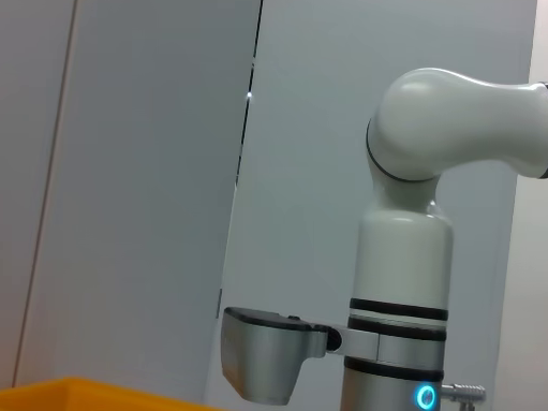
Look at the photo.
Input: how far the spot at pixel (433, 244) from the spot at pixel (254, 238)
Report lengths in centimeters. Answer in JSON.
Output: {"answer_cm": 54.0}
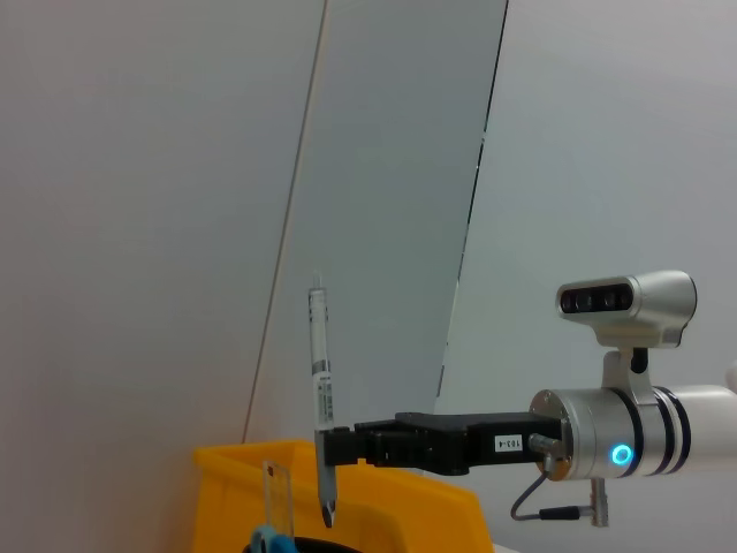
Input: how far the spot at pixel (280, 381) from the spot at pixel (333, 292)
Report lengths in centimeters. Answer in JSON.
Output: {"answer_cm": 11.3}
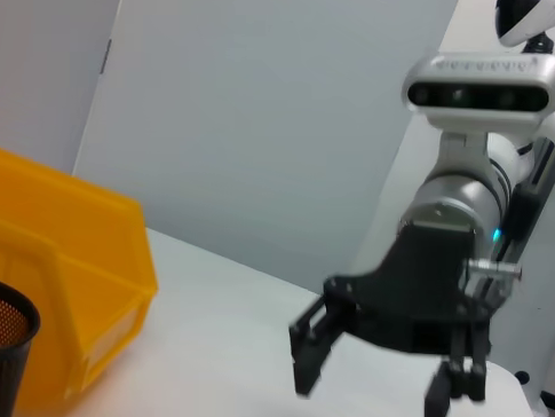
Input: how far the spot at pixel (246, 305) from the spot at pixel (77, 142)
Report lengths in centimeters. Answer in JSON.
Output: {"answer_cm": 33.9}
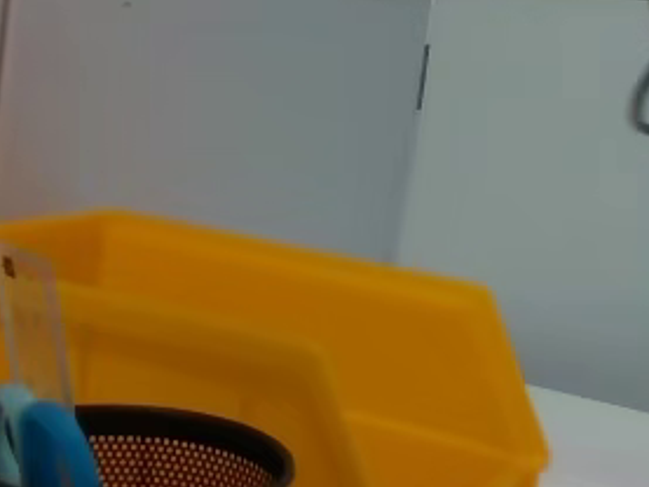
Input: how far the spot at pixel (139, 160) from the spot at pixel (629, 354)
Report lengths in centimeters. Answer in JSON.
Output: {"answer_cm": 40.0}
